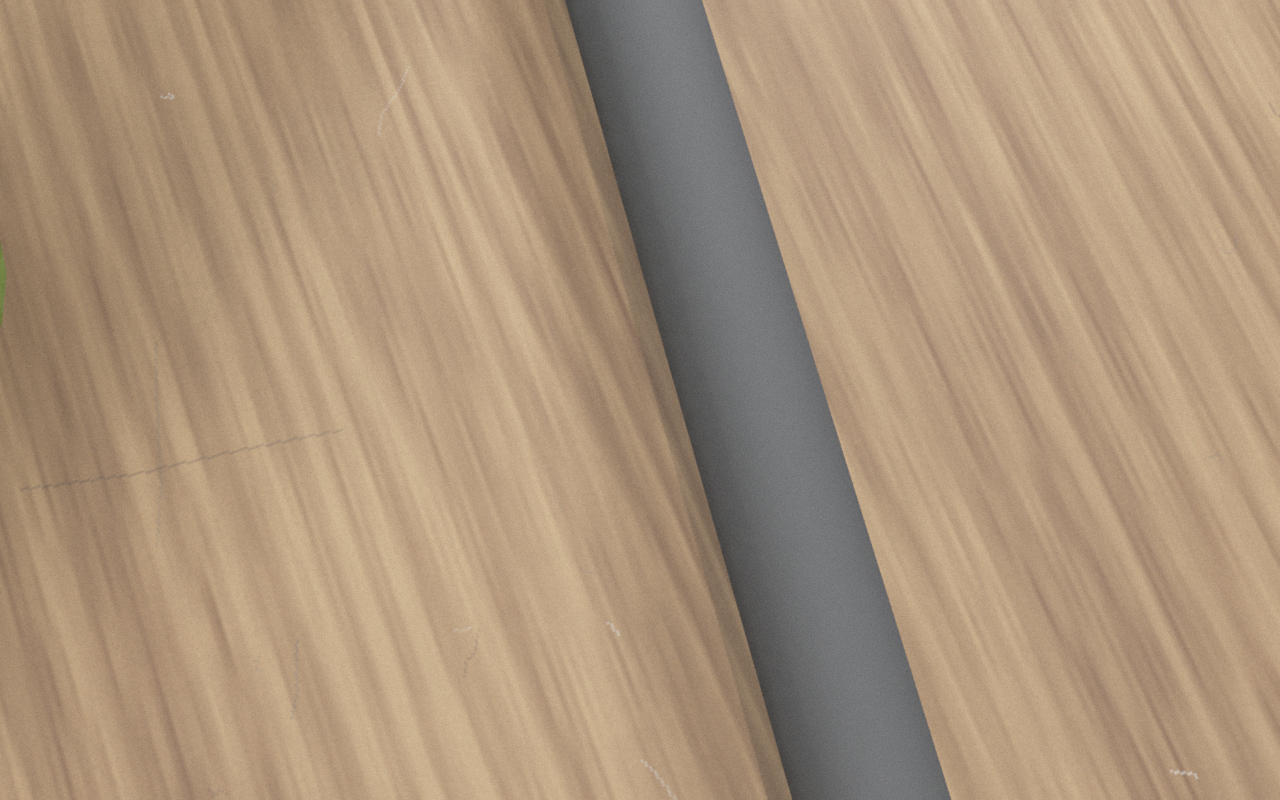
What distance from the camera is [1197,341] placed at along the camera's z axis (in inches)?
10.85

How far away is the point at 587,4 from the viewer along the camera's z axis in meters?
0.269

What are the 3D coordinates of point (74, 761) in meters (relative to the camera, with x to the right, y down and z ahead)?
(-0.097, 0.062, 0.253)

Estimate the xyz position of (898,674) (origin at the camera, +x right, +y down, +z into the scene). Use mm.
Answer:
(41, 44, 236)

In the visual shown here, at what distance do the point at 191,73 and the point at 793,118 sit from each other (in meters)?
0.118

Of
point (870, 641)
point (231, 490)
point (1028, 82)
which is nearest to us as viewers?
point (870, 641)

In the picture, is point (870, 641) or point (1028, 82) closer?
point (870, 641)

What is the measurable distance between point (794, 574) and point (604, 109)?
0.300 feet

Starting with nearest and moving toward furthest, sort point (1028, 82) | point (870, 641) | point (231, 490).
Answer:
point (870, 641)
point (231, 490)
point (1028, 82)

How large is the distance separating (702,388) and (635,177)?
4.1 centimetres

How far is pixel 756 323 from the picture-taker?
0.249 meters

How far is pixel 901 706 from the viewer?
234mm

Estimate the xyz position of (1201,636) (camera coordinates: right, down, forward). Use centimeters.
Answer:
(9.9, 4.2, 26.1)

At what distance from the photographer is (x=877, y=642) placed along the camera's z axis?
23.6cm

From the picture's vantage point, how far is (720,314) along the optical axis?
24.9 centimetres

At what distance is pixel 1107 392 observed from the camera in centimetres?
27.3

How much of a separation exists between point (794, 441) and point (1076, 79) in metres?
0.103

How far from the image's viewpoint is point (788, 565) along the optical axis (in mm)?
238

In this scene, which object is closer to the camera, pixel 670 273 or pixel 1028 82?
pixel 670 273

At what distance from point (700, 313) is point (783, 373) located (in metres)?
0.017

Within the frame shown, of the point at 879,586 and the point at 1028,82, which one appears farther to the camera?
the point at 1028,82

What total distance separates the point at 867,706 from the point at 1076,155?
4.71 inches

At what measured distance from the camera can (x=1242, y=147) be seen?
286 millimetres
